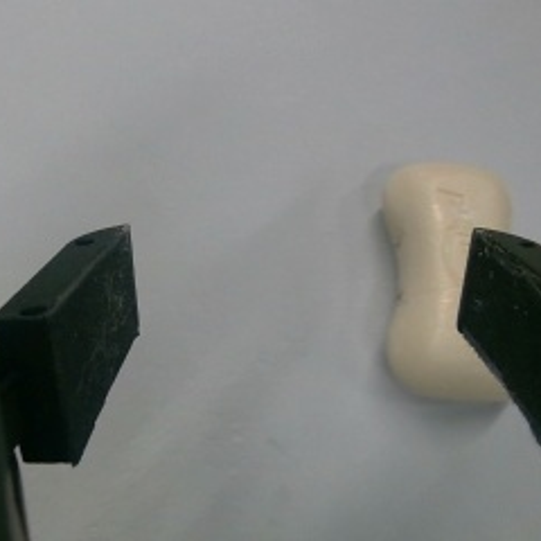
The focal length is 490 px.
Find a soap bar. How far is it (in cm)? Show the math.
Position in the image: (445, 197)
Edge pixels: (447, 165), (447, 397)
Apparent span = 397 − 165 = 232 px
Actual span ≈ 8.8 cm
Depth = focal length × actual span / apparent span = 490 × 8.8 / 232 = 18.6 cm
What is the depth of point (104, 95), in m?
0.23
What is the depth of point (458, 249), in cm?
17.7
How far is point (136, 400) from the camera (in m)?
0.18
